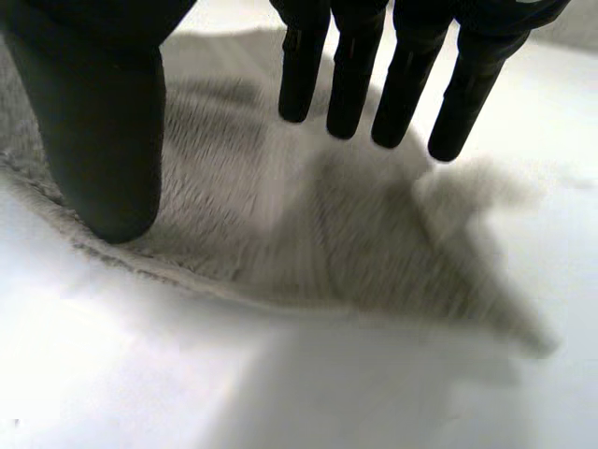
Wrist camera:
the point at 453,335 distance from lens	15 centimeters
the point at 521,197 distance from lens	21 centimeters
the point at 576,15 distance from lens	48 centimeters
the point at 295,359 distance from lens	14 centimeters
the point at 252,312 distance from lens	14 centimeters
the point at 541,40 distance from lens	51 centimeters
